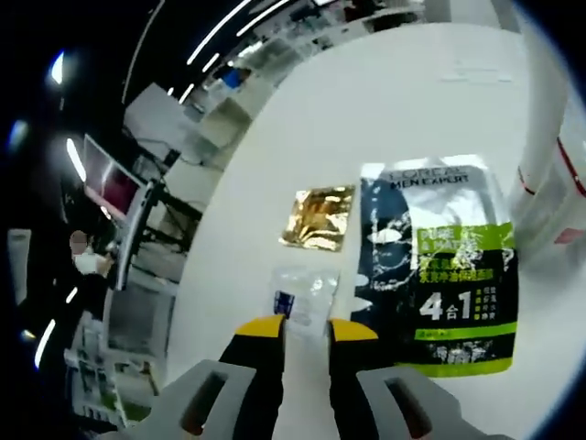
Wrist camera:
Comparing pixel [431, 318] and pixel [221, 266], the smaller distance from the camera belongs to pixel [431, 318].
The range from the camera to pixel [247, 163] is 33.4 cm.
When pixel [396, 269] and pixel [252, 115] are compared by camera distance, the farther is pixel [252, 115].
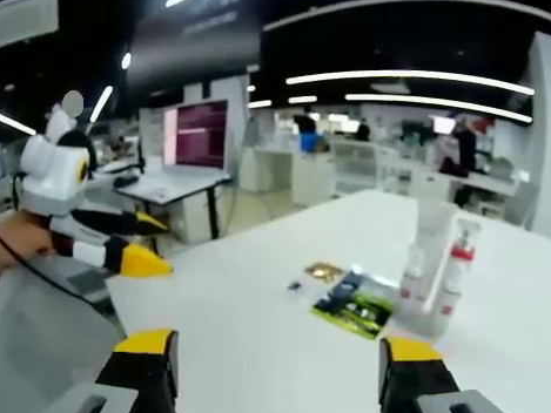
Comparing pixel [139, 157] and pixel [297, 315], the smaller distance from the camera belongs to pixel [297, 315].
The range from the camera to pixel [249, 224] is 265.1 cm.
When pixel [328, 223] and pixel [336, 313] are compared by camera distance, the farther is pixel [328, 223].
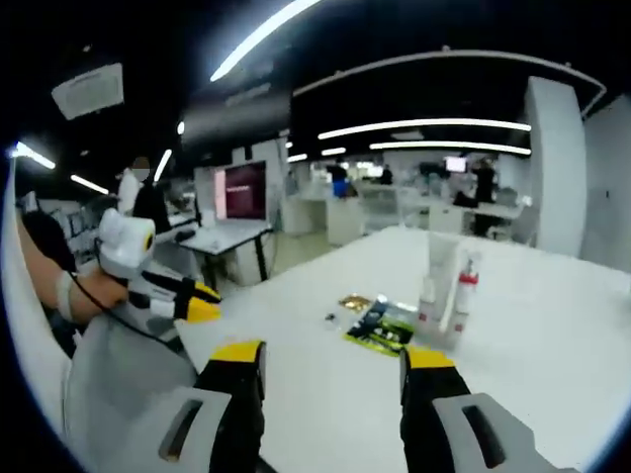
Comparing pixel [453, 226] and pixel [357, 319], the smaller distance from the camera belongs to pixel [357, 319].
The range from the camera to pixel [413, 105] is 345.2 cm.
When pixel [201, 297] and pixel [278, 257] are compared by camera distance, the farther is pixel [278, 257].
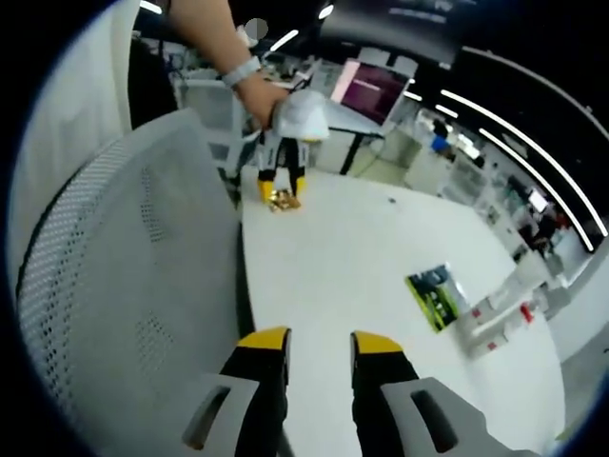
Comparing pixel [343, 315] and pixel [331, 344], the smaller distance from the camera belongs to pixel [331, 344].
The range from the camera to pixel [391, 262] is 34.5 cm.
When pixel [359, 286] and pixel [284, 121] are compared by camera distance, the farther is pixel [359, 286].
